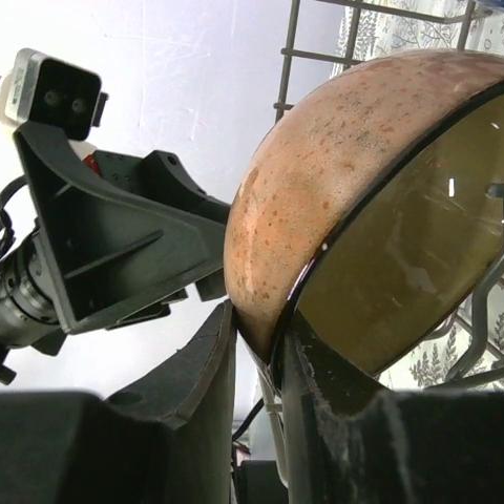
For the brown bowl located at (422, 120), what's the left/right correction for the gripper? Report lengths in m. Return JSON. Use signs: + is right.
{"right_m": 0.036}
